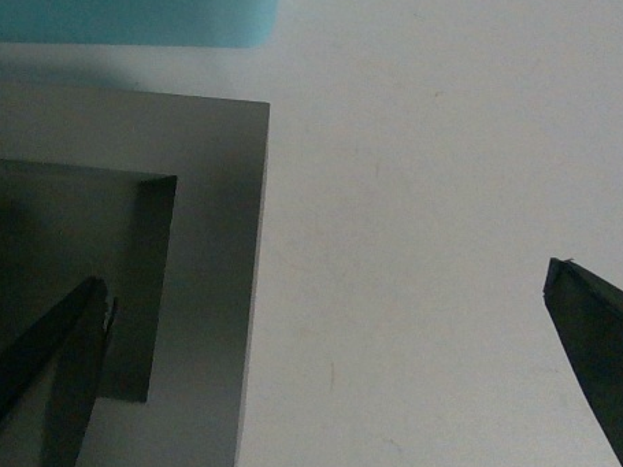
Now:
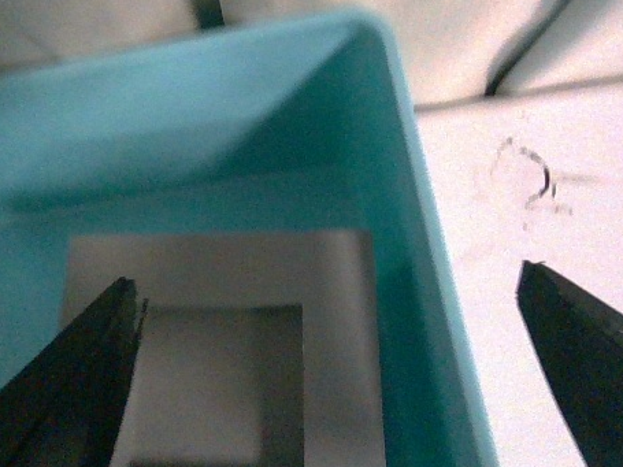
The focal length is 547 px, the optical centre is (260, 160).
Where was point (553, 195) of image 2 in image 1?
out of view
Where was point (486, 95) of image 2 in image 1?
out of view
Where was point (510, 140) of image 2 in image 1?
out of view
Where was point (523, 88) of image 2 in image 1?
out of view
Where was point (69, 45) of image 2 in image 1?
out of view
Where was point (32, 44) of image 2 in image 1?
out of view
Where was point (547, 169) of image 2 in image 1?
out of view
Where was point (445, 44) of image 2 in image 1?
out of view
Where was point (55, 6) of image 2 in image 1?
out of view
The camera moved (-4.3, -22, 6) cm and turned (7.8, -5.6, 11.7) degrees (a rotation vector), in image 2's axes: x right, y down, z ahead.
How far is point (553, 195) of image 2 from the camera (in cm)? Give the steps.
In image 1: out of view, so can't triangulate
Depth by eye ≈ 23.9 cm
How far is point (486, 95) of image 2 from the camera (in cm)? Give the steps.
In image 1: out of view, so can't triangulate
Depth by eye ≈ 25.3 cm
